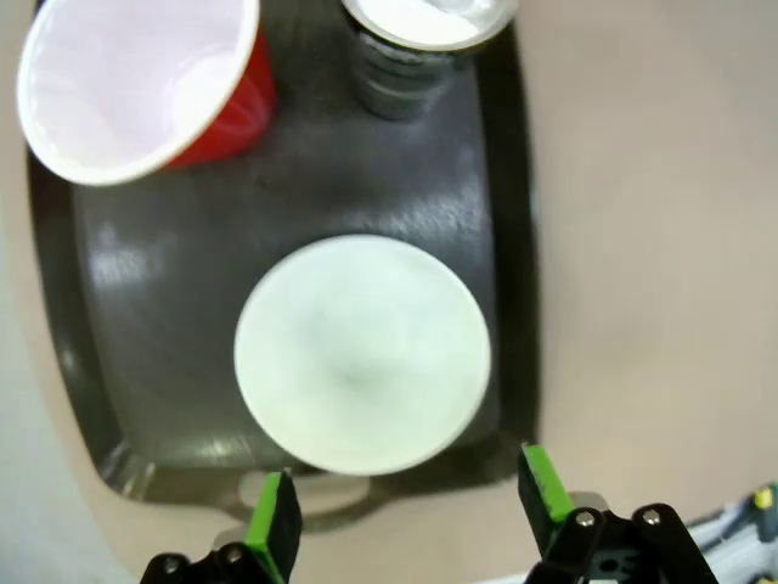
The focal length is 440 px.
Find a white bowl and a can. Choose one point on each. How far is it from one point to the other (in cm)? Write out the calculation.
White bowl: pixel (362, 352), depth ≈ 19.5 cm
Can: pixel (409, 45), depth ≈ 10.7 cm
Gap across the image ≈ 9.4 cm
Depth gap = 19.5 − 10.7 = 8.8 cm
Distance = √(gap across the image² + depth gap²) = √(9.4² + 8.8²) = 12.9 cm
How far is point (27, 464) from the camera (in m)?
0.268
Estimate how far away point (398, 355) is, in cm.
19.6
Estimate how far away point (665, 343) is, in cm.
25.2
